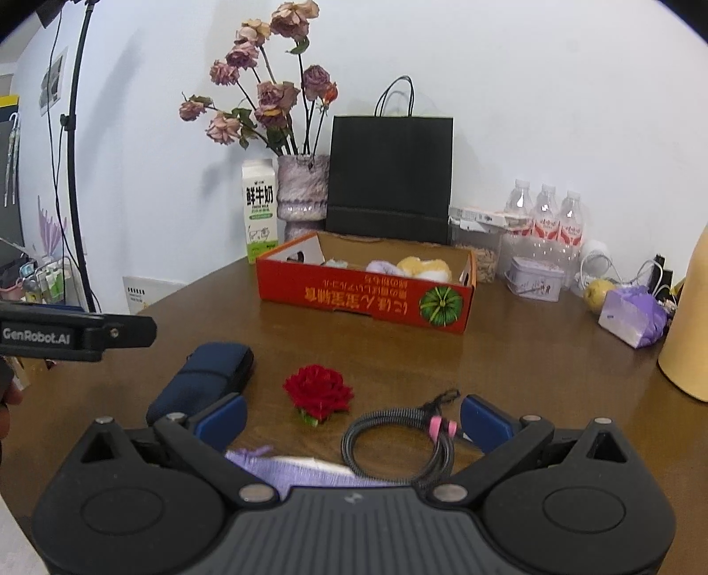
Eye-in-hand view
Q: Fingers open to 10 centimetres. Is the red flower narrow enough for them?
A: Yes
Q: How must the red flower at <318, 392> translate in the camera frame (left/right, up/down, forward/back) to arrive where the lilac cloth at <291, 469> is? In cm, please.
A: Left: 1.3 centimetres, down: 4.3 centimetres and back: 6.8 centimetres
